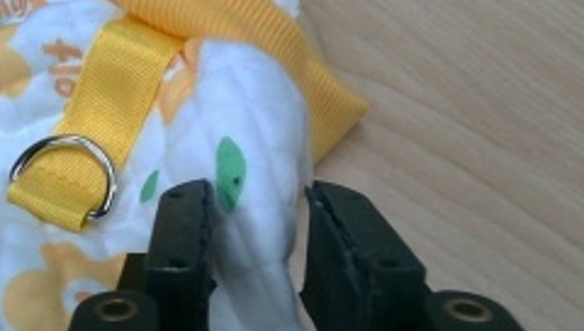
**Now determine: the quilted cloth at pixel (259, 254) or the point at (463, 57), which is farther from the camera?**
point at (463, 57)

**Quick one: depth of the point at (405, 152) (centimetres)? Digits only.**
16

**How far does the camera sit from the point at (551, 327) (centimetres)? Digits only.**
14

